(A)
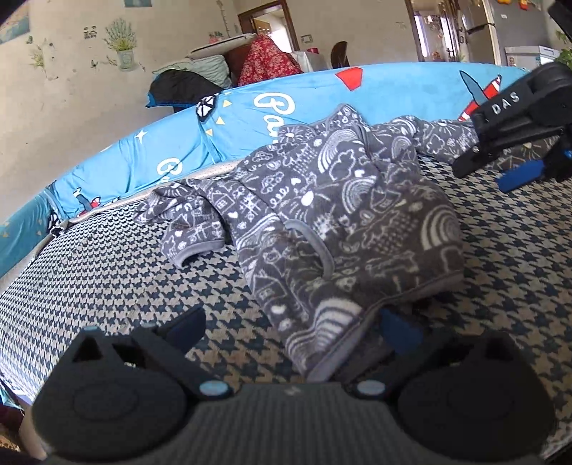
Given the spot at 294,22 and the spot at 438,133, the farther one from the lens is the spot at 294,22.
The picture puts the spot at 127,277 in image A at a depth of 12.9 in.
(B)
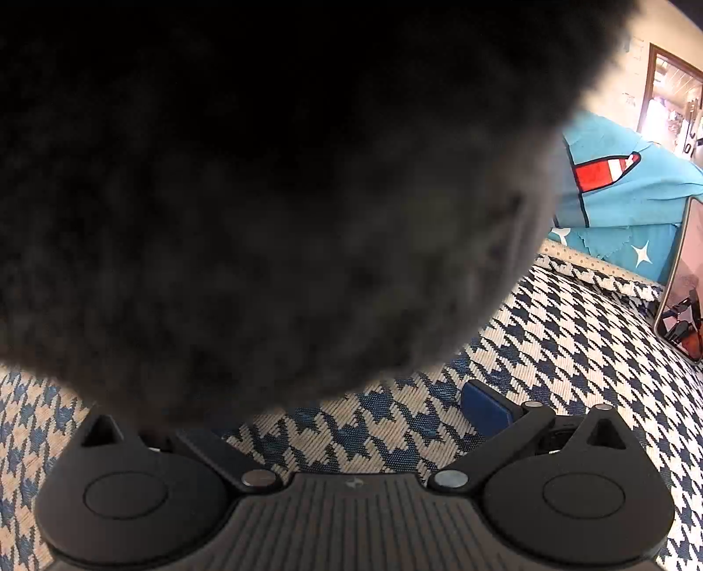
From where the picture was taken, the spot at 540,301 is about 9.3 in away.
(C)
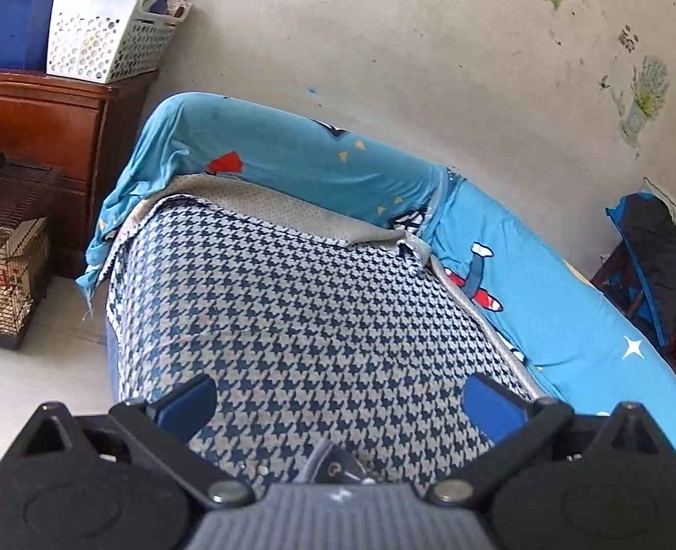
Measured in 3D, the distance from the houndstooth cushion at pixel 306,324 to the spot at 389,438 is 6.5 in.
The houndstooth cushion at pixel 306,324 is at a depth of 17.6 in.
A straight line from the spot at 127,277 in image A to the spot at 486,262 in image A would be 17.0 in long.
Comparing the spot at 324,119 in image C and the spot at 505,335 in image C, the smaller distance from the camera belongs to the spot at 505,335 in image C.
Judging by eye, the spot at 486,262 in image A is 7.4 in from the camera.
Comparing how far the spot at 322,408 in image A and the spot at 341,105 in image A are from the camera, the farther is the spot at 341,105 in image A.
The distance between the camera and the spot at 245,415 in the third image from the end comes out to 1.9 in.
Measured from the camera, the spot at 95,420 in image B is 2.5 in away.
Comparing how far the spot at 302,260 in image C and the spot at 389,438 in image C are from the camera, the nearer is the spot at 389,438 in image C.
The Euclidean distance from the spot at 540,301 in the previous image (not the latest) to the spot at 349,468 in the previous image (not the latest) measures 8.1 in.
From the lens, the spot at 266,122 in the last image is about 22.2 in away.
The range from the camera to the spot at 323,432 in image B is 5.2 in.
